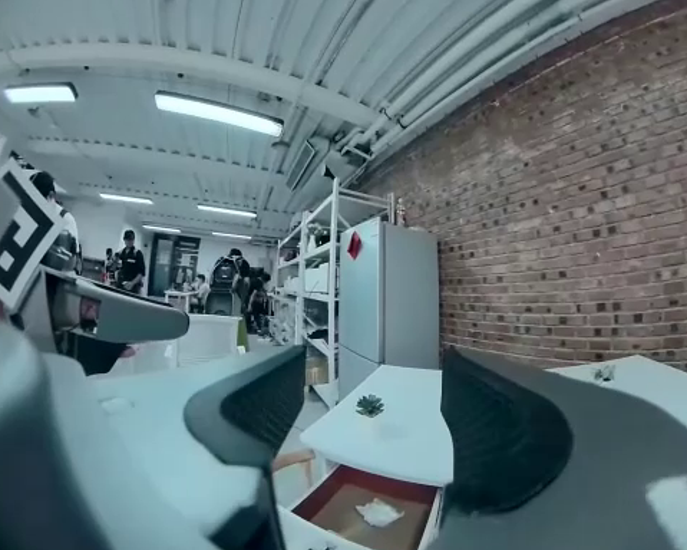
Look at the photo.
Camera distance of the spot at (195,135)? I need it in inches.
83.8 in
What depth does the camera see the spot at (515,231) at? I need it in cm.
92.8 cm
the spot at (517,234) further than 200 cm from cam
no
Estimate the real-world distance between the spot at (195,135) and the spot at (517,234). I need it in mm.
3418 mm
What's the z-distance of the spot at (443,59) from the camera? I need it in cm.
82.2 cm
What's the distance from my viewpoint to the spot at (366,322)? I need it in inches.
48.8 in
